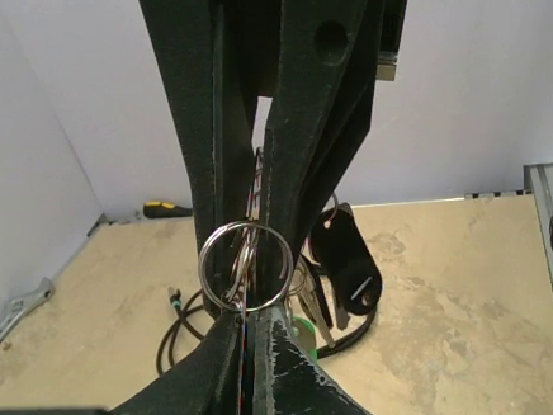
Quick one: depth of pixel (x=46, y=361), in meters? About 0.694 m.
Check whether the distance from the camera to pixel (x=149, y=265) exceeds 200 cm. no
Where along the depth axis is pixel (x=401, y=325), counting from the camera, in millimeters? About 585 mm.
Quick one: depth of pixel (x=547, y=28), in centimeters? Maybe 65.9 cm.
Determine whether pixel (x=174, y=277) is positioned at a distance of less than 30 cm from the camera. no
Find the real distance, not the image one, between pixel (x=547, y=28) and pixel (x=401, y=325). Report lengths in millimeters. Roughly 403 mm.
